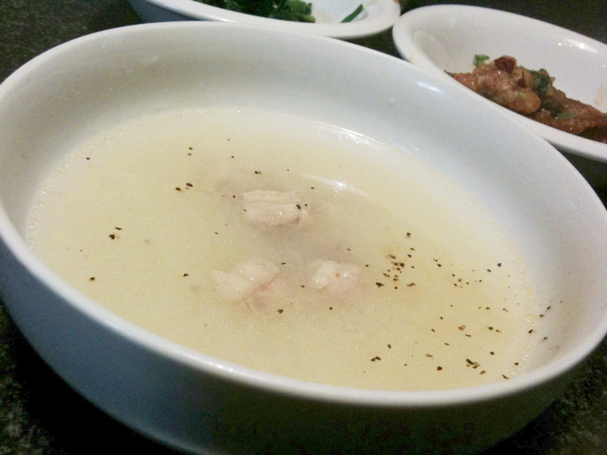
Operator: Let me know the length of the creamy white soup @ (x=289, y=251).
(a) 13.0 cm
(b) 57.1 cm
(c) 27.2 cm
(d) 119.6 cm
Robot: (a)
Operator: what is distance of the creamy white soup @ (x=289, y=251) to the camera
(a) 11.6 cm
(b) 20.9 cm
(c) 37.8 cm
(d) 68.2 cm
Robot: (b)
